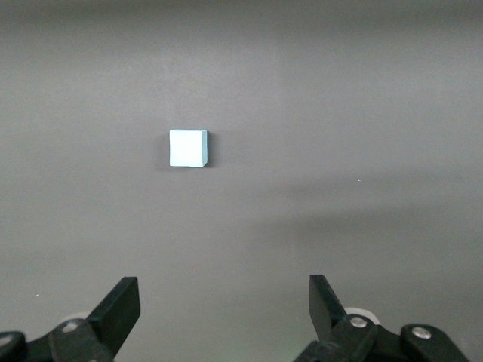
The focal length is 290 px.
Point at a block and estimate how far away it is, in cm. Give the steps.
Position in the image: (189, 143)
Edges: (170, 148), (207, 148)
Apparent size = 207 − 170 = 37 px
Real size ≈ 6.4 cm
Depth = focal length × real size / apparent size = 290 × 6.4 / 37 = 50.2 cm
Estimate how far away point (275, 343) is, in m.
0.645
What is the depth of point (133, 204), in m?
0.589
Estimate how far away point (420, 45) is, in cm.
51.7
